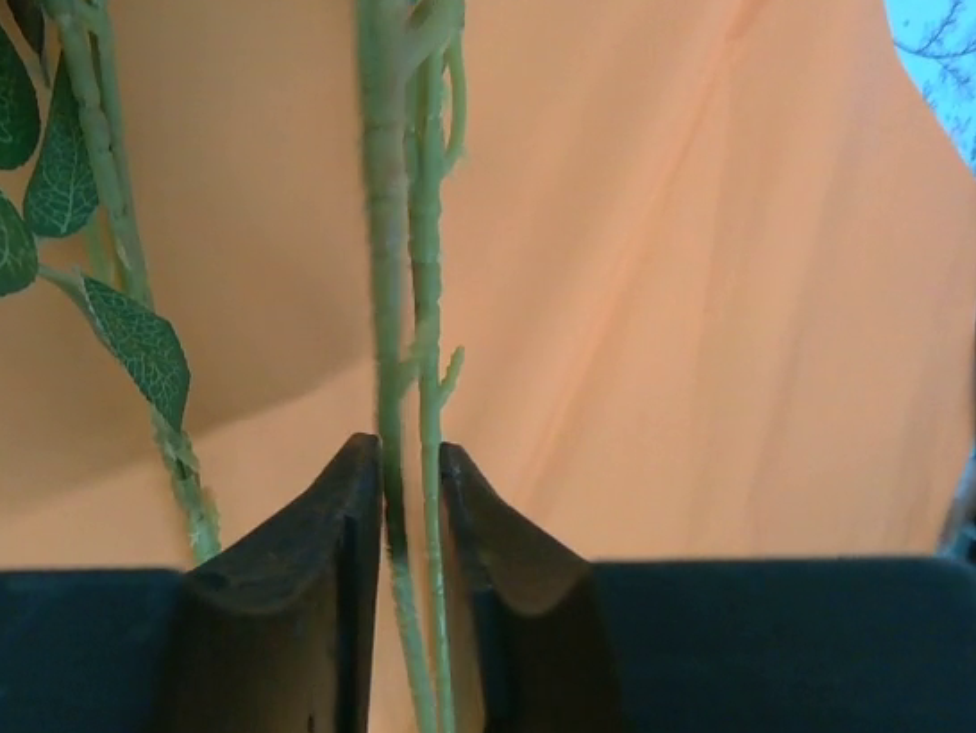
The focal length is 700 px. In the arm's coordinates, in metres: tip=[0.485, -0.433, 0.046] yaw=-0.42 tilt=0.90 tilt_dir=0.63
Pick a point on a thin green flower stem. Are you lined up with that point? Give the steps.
Thin green flower stem: pixel (75, 18)
Spot straight below the gripper: (353, 431)
Gap right in the picture: about -0.059 m
Gap up in the picture: about 0.081 m
Picture right, in the arm's axes = (cos(yaw), sin(yaw)) = (cos(-0.42), sin(-0.42)) = (0.913, -0.408)
Picture up, in the arm's axes = (-sin(yaw), cos(yaw)) = (0.408, 0.913)
Move = gap right * picture right + gap up * picture up = -0.059 * (0.913, -0.408) + 0.081 * (0.408, 0.913) = (-0.021, 0.098) m
Target = tip + move = (0.485, -0.433) + (-0.021, 0.098) = (0.464, -0.335) m
Length of the move = sqrt((-0.021)^2 + 0.098^2) = 0.100 m
Lined up (within 0.02 m)? 0.100 >= 0.02, so no
